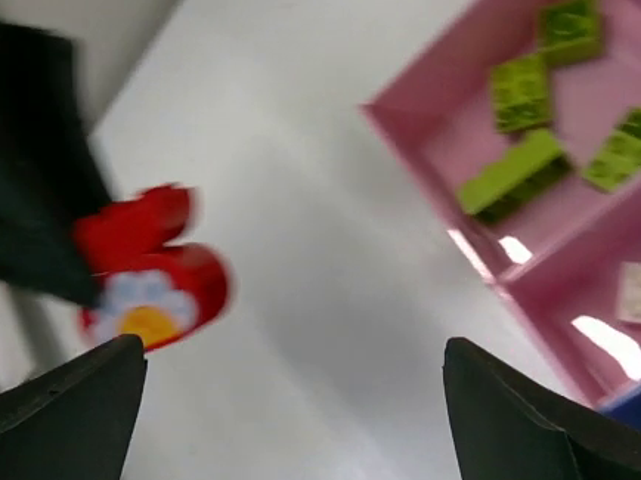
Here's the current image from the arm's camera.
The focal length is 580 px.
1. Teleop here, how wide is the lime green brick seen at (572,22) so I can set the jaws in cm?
3.7 centimeters or so.
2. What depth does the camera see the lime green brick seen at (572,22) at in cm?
Maybe 35.1 centimeters.
